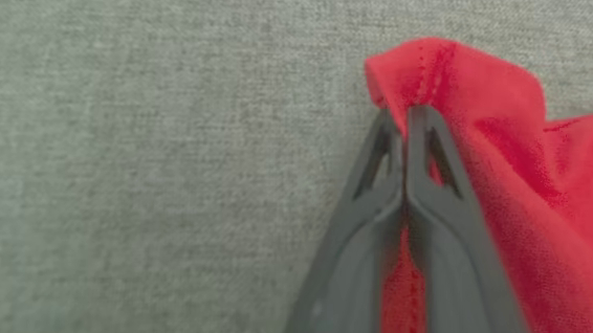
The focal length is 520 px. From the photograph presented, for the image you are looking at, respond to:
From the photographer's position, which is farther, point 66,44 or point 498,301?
point 66,44

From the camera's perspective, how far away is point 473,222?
0.236 feet

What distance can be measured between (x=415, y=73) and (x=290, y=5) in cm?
3.2

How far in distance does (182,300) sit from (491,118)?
6.4cm

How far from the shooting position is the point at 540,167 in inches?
3.83

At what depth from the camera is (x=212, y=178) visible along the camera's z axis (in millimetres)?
99

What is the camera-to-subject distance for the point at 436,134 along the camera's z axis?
88 mm

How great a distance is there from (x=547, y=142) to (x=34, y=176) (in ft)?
0.316

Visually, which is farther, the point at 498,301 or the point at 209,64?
the point at 209,64

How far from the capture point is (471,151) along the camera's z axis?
97 millimetres

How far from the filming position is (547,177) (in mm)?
97

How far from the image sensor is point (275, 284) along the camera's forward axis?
3.72 inches

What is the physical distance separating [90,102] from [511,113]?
0.266 ft

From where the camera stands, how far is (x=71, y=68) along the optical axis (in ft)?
0.345

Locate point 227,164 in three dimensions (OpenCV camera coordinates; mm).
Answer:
(-12, -1, 100)

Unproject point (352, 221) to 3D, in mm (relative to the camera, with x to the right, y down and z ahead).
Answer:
(8, 8, 75)

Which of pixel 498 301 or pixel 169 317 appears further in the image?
pixel 169 317

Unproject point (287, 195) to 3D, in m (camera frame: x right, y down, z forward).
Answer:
(-0.001, 0.005, 0.098)

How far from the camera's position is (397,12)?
11.0cm

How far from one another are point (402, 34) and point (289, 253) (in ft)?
0.168
